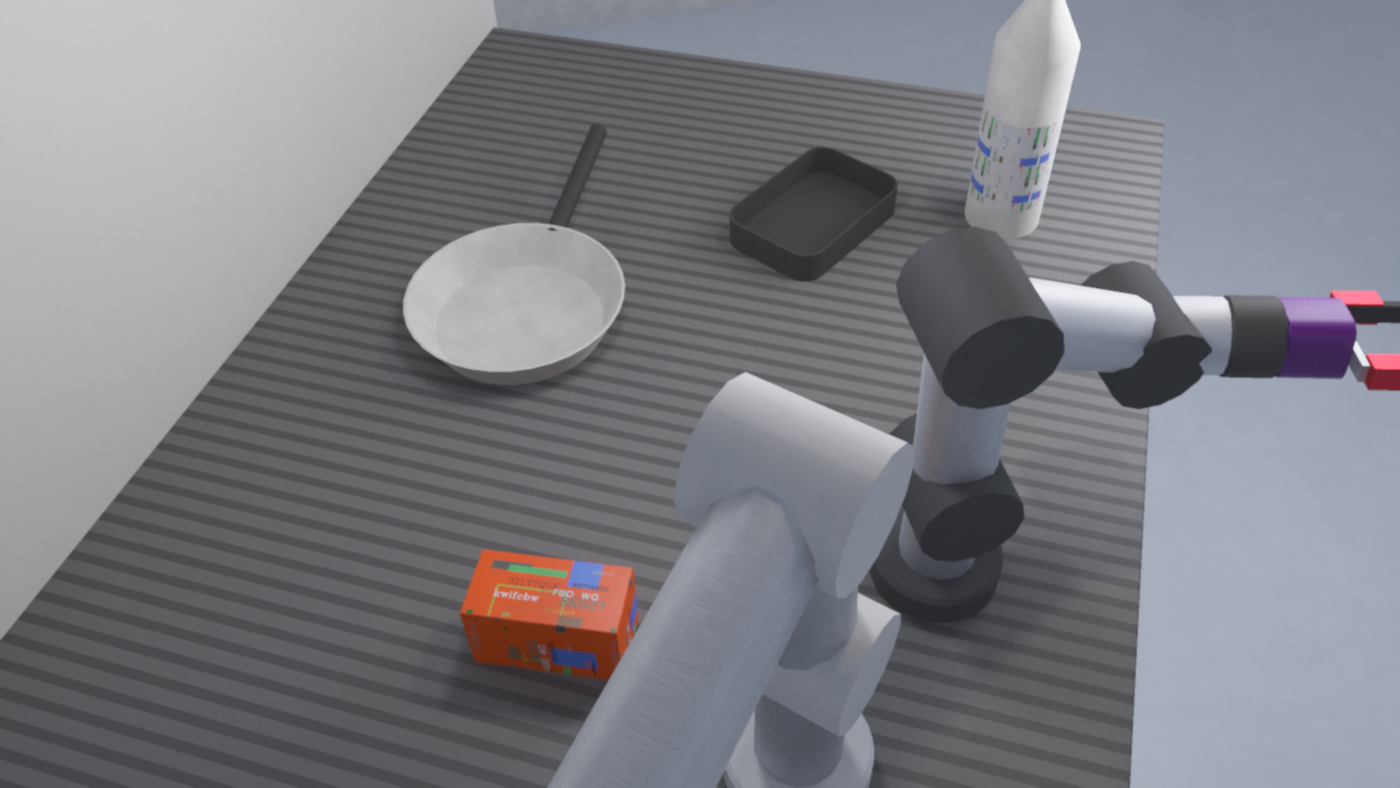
> Distance from camera to the pan @ (519, 293) minus distance to the box @ (550, 614): what is it, in meters? Tell me briefly.
Measured from the camera, the pan @ (519, 293) sits behind the box @ (550, 614) by 0.38 m.
> Distance from camera to the spot at (1365, 118) minus distance to the spot at (421, 146): what is it, in meters? Tell me briefly.
Measured from the camera, the spot at (1365, 118) sits behind the spot at (421, 146) by 1.24 m.
> Distance from camera to the tray @ (812, 213) minus distance to the spot at (176, 669): what is it, in meters? Tell me briefly.
Measured from the camera, the tray @ (812, 213) sits behind the spot at (176, 669) by 0.41 m.
> i need the depth for the spot at (994, 511)
Answer in meters. Tell me briefly.
From the lens, the spot at (994, 511) is about 0.93 m away.
